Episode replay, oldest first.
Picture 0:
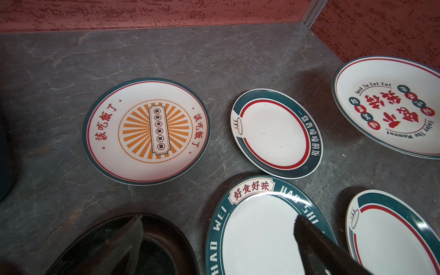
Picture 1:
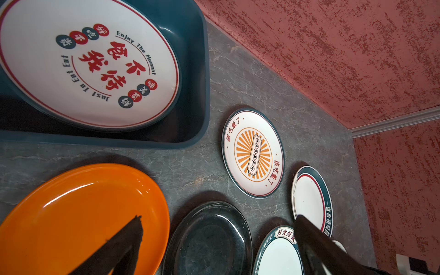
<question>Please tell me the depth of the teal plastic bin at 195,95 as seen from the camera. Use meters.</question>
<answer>~0.250 meters</answer>
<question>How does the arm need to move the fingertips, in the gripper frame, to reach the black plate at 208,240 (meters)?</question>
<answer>left 0.013 meters, then down 0.156 meters, then forward 0.087 meters</answer>
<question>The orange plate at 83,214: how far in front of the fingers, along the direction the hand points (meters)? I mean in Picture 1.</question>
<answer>~0.056 meters</answer>
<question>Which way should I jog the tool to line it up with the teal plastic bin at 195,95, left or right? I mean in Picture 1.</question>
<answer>left</answer>
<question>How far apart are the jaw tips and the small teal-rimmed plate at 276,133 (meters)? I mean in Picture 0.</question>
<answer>~0.241 meters</answer>
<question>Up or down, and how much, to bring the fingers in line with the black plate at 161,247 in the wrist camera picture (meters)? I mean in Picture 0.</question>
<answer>down 0.097 meters</answer>
